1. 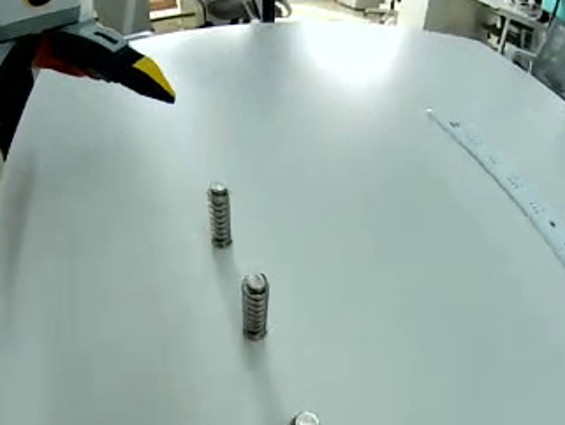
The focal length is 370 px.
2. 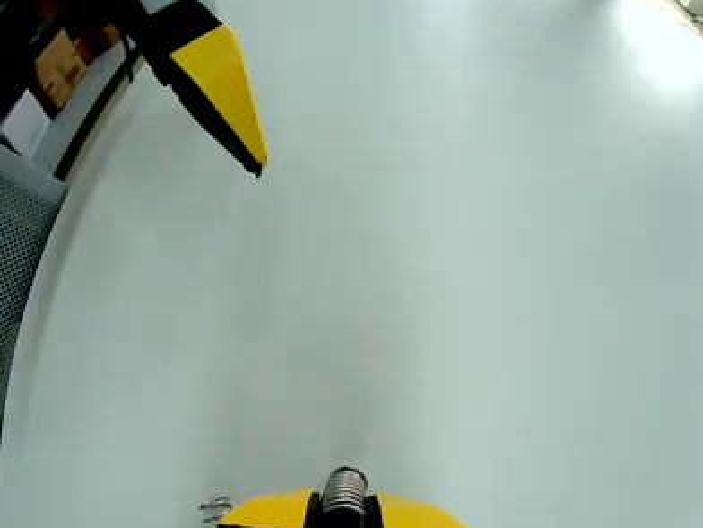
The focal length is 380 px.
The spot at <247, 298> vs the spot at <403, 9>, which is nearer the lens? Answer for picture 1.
The spot at <247, 298>

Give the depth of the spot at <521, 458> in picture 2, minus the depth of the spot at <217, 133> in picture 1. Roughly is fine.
-25 centimetres

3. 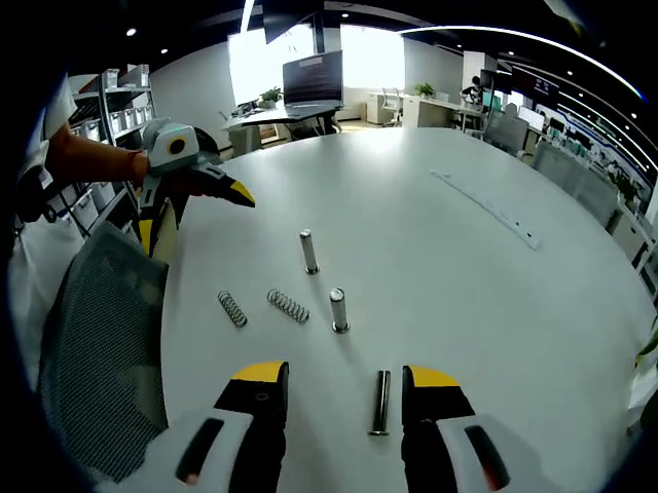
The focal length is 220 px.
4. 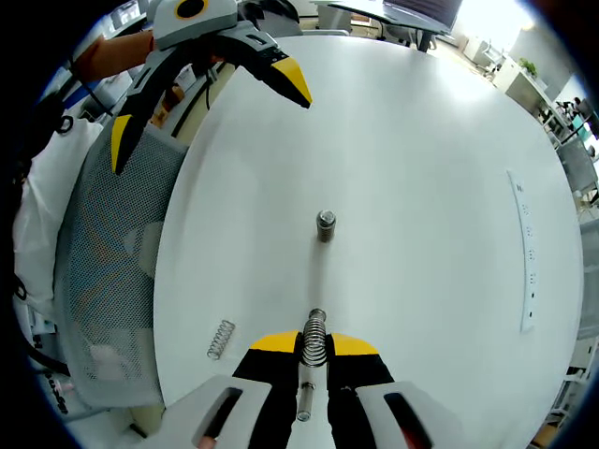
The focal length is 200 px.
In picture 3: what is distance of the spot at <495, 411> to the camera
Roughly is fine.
Around 13 centimetres

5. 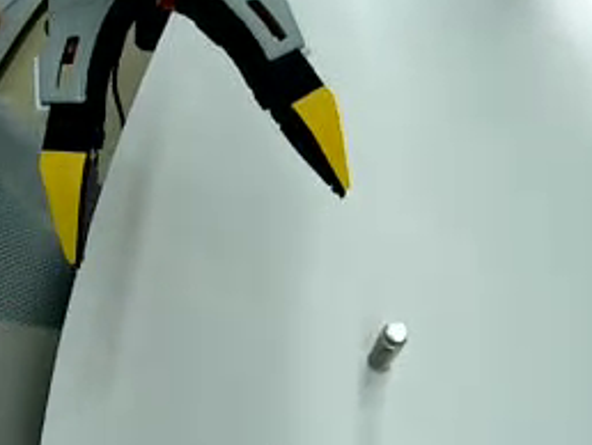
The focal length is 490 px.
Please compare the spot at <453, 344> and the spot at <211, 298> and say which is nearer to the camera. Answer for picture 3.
The spot at <453, 344>

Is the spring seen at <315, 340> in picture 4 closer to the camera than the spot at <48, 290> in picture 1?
Yep

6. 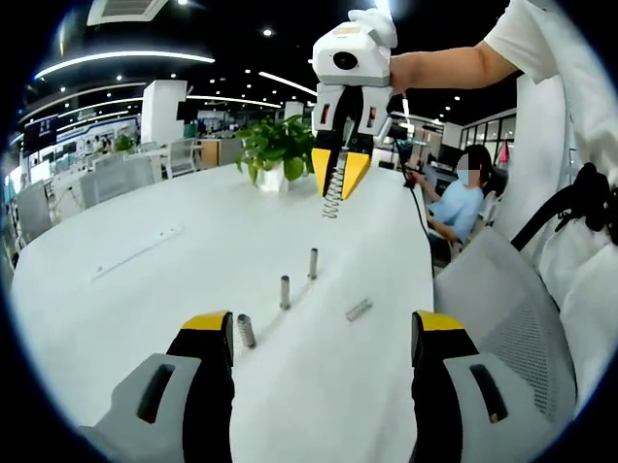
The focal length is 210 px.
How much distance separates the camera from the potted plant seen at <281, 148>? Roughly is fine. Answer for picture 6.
Around 63 centimetres

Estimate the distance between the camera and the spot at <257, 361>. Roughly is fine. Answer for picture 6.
Around 20 centimetres

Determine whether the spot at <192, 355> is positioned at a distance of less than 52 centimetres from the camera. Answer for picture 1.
Yep

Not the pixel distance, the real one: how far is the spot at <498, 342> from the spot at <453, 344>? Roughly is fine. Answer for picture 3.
Around 6 centimetres

